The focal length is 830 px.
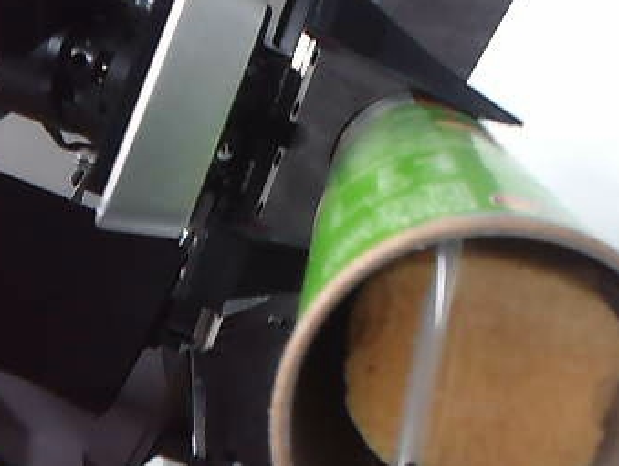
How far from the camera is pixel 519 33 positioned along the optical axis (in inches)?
23.15

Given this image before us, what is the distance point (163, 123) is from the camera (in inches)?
8.75

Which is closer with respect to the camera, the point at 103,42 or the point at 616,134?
the point at 103,42

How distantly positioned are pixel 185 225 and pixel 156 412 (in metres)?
2.073

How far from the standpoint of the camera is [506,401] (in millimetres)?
149

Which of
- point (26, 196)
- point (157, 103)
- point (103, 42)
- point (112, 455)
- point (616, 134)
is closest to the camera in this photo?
point (157, 103)

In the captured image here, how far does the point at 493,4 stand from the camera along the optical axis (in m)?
1.835

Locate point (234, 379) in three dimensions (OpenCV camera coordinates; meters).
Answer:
(-0.184, 0.364, 2.167)

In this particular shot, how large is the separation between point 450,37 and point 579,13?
1.467 meters

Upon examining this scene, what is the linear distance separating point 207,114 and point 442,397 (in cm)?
11.1

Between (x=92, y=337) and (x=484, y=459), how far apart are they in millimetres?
1800

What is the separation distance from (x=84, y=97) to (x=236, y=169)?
0.056 metres

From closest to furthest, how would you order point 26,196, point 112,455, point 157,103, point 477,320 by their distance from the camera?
point 477,320
point 157,103
point 26,196
point 112,455

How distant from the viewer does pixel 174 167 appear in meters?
0.229

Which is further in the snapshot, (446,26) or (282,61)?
(446,26)

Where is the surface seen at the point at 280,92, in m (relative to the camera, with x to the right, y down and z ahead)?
(-0.010, -0.049, 0.288)

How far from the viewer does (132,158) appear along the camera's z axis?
0.223 meters

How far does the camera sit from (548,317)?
0.148 metres

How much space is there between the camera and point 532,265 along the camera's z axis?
0.148 m

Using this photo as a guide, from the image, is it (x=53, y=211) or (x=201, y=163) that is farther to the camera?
(x=53, y=211)

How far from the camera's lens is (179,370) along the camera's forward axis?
7.325ft

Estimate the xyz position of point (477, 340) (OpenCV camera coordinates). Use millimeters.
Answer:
(30, 19, 148)
